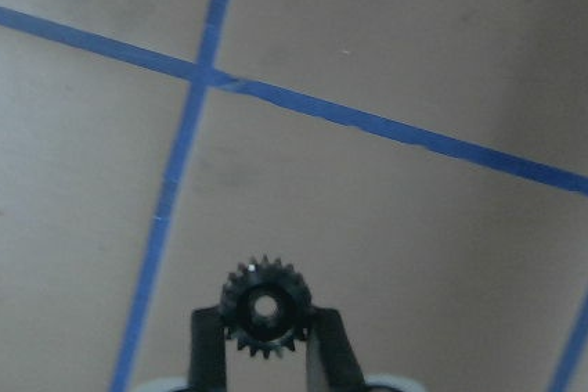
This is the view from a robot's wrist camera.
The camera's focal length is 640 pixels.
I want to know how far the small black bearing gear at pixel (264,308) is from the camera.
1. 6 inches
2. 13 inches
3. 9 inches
1
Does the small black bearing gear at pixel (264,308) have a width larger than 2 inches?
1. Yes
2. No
2
